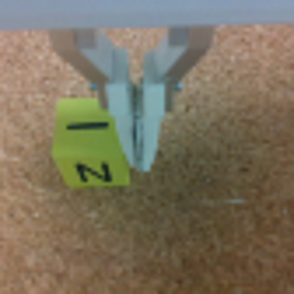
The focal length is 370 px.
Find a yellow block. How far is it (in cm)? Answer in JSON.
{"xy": [85, 152], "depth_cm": 16.5}
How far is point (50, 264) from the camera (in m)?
0.18
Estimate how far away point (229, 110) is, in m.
0.22
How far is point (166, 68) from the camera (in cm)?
18.9
